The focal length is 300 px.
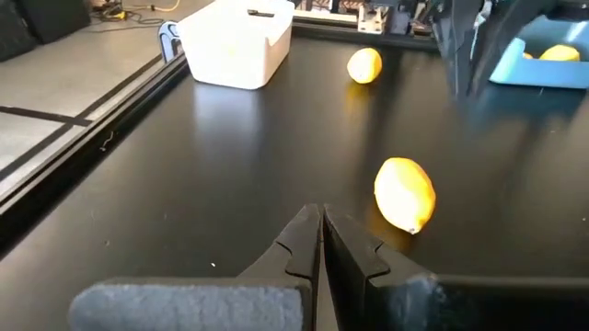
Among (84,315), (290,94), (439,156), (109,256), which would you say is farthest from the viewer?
(290,94)

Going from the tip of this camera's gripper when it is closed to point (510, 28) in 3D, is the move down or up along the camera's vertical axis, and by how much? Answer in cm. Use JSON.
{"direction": "up", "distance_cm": 12.1}

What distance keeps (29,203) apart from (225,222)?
0.186 m

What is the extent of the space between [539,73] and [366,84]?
275 millimetres

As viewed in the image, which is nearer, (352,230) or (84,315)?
(84,315)

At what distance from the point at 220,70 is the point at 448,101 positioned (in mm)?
353

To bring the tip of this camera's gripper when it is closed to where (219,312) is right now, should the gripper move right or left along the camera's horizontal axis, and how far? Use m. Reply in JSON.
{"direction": "left", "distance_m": 0.020}

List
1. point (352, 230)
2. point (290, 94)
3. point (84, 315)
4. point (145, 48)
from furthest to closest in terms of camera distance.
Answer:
point (145, 48), point (290, 94), point (352, 230), point (84, 315)

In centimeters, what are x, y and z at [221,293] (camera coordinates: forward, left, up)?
(3.6, 0.9, -1.5)

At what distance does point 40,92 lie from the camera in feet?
6.899

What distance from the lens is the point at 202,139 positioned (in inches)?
14.60

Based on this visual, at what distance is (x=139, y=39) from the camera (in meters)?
2.862

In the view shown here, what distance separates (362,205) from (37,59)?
327.6 centimetres

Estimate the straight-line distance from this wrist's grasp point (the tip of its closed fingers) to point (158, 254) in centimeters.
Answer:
20.1

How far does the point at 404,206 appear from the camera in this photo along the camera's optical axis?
0.854ft

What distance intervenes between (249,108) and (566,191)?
0.394 metres

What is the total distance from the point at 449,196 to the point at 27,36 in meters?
3.581

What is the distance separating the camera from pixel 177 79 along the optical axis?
1.569 feet

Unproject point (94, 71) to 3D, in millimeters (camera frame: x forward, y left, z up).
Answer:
(2370, 1624, 778)

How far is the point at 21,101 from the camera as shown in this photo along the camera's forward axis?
2.004m

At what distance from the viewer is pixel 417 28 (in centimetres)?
62.8

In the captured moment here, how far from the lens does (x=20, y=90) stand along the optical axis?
2.114 meters

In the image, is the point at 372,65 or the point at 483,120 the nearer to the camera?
the point at 483,120

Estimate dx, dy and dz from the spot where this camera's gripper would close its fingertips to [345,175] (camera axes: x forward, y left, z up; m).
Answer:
(0.222, -0.044, 0.011)

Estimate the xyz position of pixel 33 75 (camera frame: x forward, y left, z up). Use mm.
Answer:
(2281, 2034, 713)

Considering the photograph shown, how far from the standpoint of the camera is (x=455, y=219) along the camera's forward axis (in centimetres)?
29.0

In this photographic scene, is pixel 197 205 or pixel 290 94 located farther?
pixel 290 94
